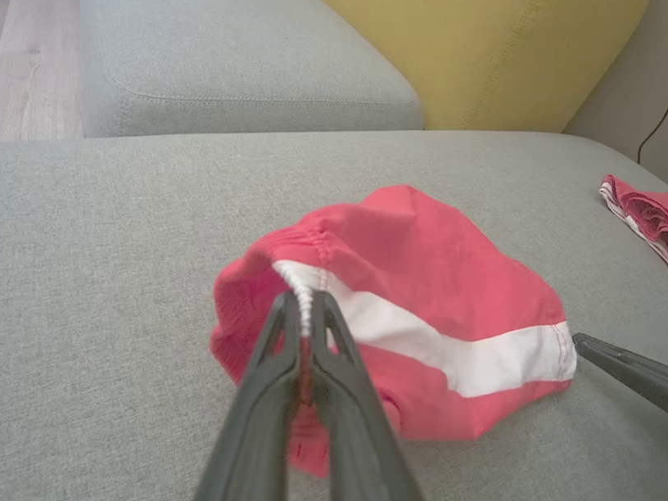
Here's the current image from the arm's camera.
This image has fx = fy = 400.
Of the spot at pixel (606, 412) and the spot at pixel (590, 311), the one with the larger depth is the spot at pixel (590, 311).
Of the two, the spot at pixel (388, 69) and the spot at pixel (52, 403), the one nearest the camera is the spot at pixel (52, 403).
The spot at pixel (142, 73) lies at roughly 55.5 centimeters from the camera.
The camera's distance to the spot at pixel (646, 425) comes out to 31.9 centimeters.
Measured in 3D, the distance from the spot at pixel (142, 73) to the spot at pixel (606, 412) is 65.8 centimeters.
